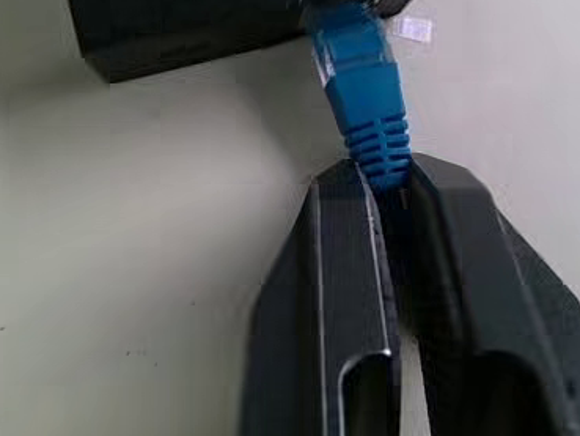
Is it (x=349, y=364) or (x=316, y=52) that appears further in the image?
(x=316, y=52)

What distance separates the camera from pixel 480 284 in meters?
0.066

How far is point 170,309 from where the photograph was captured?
0.325ft

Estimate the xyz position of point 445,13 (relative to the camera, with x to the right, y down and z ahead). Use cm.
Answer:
(2.7, -3.6, 10.6)

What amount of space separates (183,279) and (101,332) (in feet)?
0.049

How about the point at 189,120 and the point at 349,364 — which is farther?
the point at 189,120

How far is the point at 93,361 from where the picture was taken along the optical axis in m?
0.098

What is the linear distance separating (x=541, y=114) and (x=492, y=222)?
42mm

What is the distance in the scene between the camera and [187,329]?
9.9cm

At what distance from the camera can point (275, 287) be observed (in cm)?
7.0

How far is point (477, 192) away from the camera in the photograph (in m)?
0.077

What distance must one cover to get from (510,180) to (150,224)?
0.198 feet

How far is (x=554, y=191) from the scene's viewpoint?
0.104 m

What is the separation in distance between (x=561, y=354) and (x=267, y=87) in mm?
62

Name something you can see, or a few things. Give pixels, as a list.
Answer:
- blue Ethernet cable [362,90]

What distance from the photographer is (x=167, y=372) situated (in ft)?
0.321

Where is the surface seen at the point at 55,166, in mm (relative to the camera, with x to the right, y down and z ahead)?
(-38, -9, 101)
